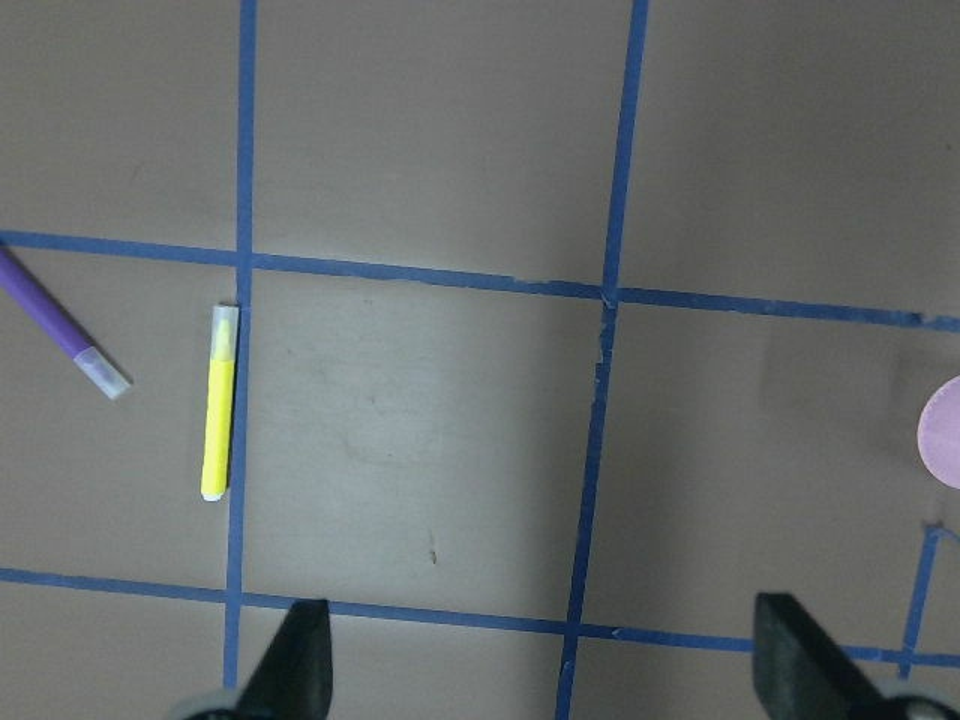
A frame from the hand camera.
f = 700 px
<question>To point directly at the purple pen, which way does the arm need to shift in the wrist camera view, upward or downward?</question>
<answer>Up.</answer>
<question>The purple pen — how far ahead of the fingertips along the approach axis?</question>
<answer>30.0 cm.</answer>
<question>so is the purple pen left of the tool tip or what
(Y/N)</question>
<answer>Y.</answer>
